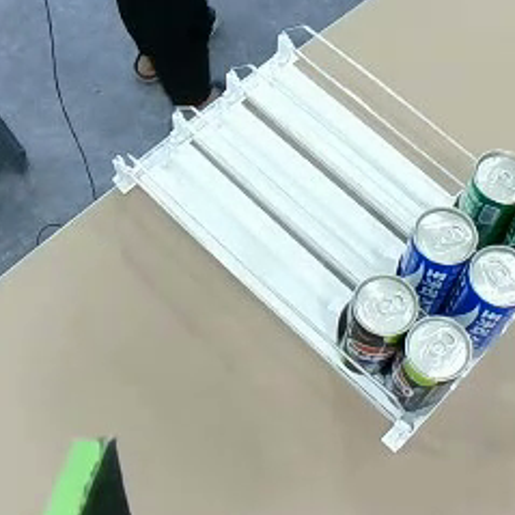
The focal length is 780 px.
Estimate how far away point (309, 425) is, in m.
0.67
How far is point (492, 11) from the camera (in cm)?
90.6
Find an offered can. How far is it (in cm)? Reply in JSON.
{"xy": [440, 248], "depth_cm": 59.8}
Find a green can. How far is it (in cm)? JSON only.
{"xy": [503, 179], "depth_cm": 63.1}
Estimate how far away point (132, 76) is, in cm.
194.2
